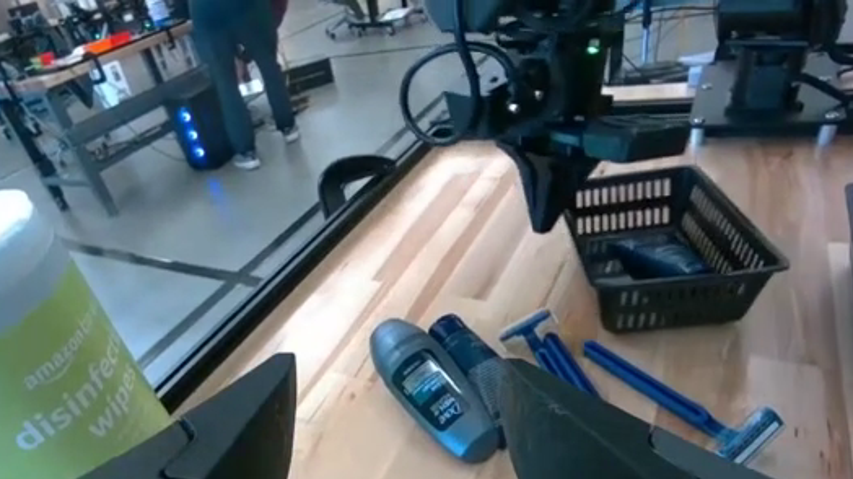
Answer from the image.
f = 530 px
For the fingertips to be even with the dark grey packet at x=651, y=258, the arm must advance 0.28 meters.
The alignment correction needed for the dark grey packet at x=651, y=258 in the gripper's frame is 0.21 meters right and 0.05 meters down.
